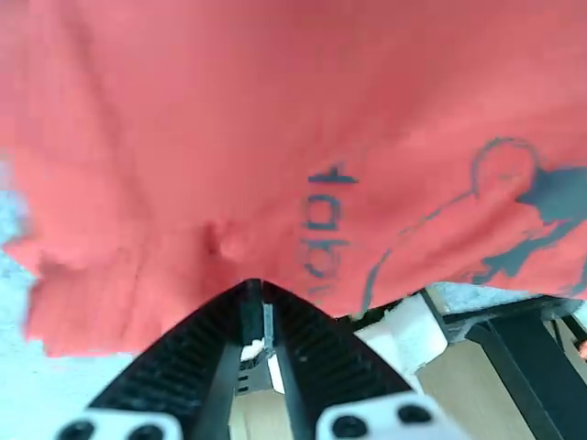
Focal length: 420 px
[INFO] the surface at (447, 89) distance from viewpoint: 5 in
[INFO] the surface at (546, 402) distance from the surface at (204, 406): 11 in
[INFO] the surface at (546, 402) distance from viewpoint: 11 in
